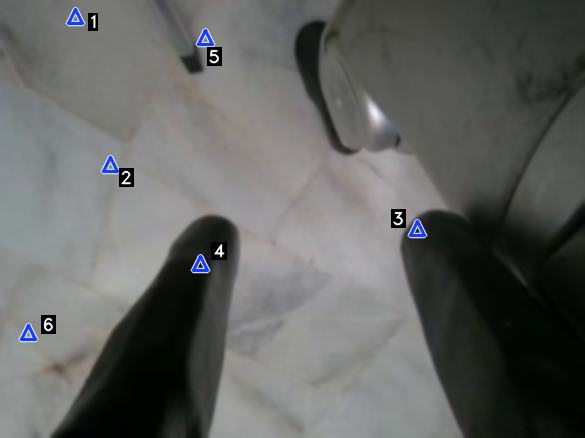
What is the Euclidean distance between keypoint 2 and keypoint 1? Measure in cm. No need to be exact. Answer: 20
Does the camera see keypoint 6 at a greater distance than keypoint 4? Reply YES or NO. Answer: YES
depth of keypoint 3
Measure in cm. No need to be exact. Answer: 9
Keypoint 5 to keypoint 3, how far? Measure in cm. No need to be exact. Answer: 50
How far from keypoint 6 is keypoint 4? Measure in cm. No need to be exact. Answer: 80
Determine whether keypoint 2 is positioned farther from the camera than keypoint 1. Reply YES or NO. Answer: YES
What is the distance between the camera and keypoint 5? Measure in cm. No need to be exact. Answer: 50
